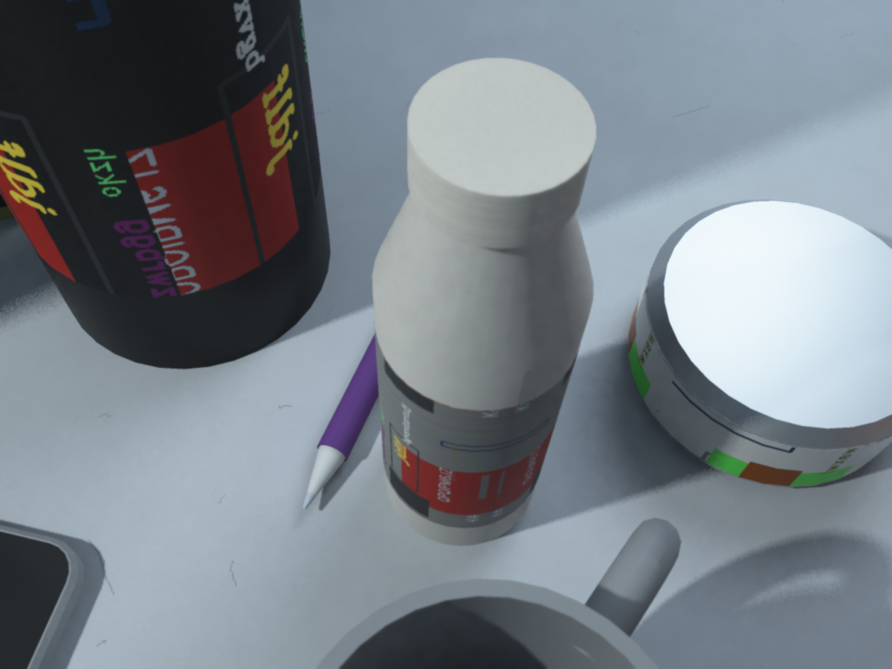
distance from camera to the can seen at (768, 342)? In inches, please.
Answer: 9.8 inches
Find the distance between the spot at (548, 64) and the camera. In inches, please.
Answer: 13.9 inches
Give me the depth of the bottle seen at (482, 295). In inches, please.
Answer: 6.1 inches
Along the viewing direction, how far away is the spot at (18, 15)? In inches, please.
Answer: 6.5 inches
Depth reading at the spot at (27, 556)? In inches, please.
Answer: 9.3 inches
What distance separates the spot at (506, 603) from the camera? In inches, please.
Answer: 6.1 inches
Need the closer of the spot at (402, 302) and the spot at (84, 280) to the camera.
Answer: the spot at (402, 302)
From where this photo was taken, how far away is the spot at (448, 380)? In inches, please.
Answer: 6.7 inches
